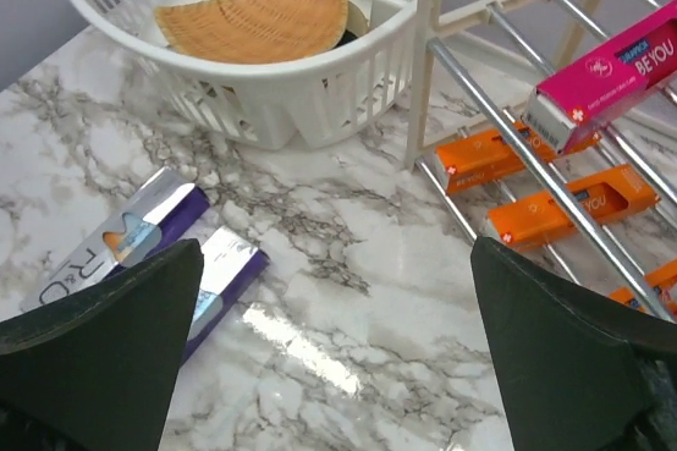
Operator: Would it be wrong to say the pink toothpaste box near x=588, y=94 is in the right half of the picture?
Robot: No
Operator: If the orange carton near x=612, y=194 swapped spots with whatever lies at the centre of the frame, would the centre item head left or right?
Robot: Right
